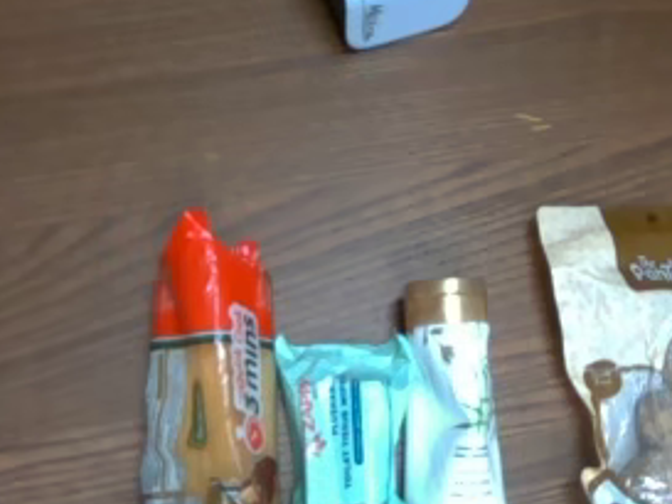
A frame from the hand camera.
the depth at pixel (377,13)? No need to be exact. -> 507 millimeters or so.
the depth at pixel (498,431)? No need to be exact. -> 466 millimeters or so.
the depth at pixel (267,77)? No need to be exact. -> 527 millimeters or so.
the depth at pixel (478,362)? No need to be exact. -> 430 millimeters or so.
the depth at pixel (3,114)? No need to be exact. -> 506 millimeters or so.
